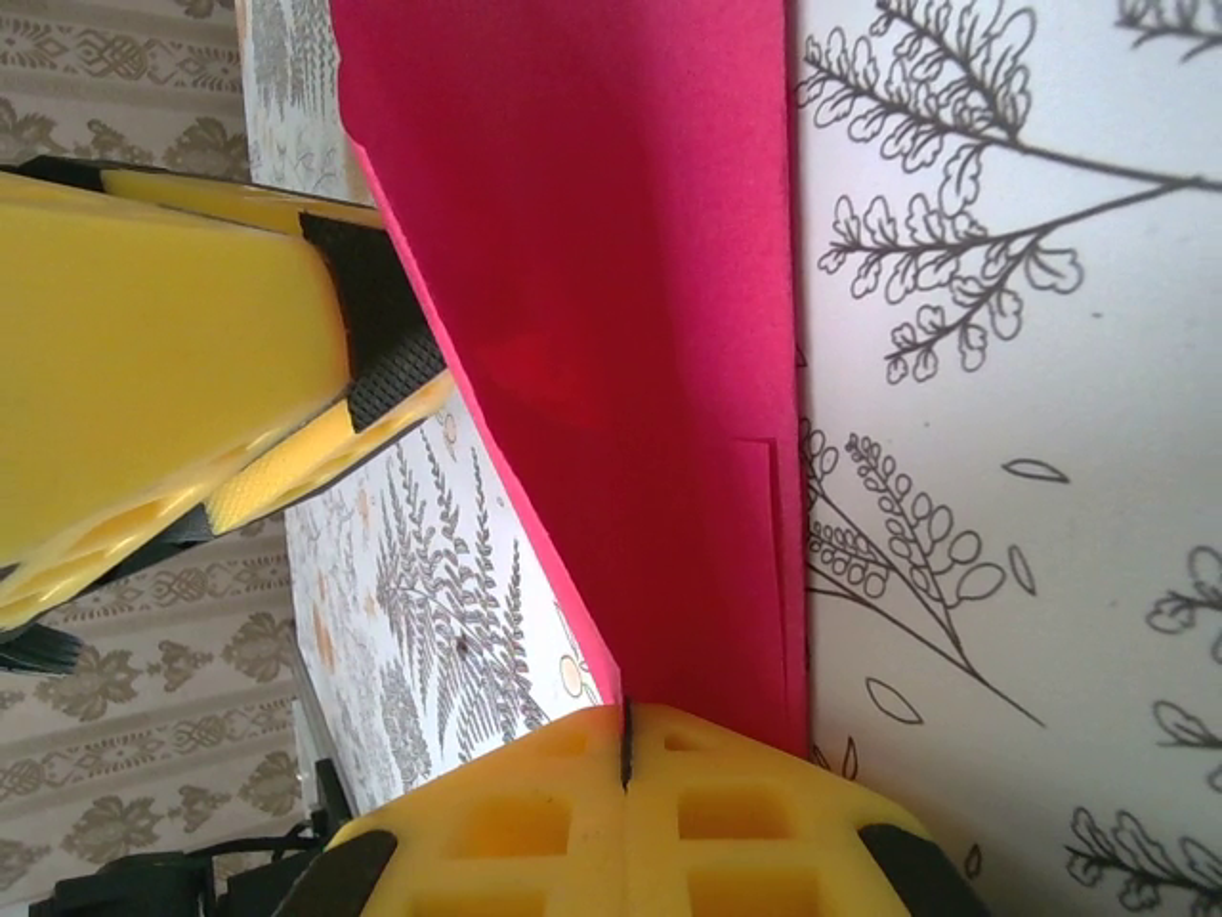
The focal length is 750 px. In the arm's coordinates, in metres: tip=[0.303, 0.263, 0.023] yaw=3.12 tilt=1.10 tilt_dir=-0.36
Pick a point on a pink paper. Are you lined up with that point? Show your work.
Pink paper: pixel (579, 161)
Going straight down, the gripper lands at: (707, 717)
Offset right in the image ≈ -0.007 m
Offset up in the image ≈ 0.071 m
Image right, in the arm's axes = (cos(yaw), sin(yaw)) = (cos(3.12), sin(3.12)) = (-1.000, 0.022)
Image up, in the arm's axes = (-sin(yaw), cos(yaw)) = (-0.022, -1.000)
Move = offset right × image right + offset up × image up = -0.007 × (-1.000, 0.022) + 0.071 × (-0.022, -1.000) = (0.005, -0.071) m
Target = tip + move = (0.303, 0.263) + (0.005, -0.071) = (0.308, 0.192) m
Distance to move = √(0.005² + (-0.071)²) = 0.071 m
Lined up (within 0.02 m)? 0.071 ≥ 0.02, so no
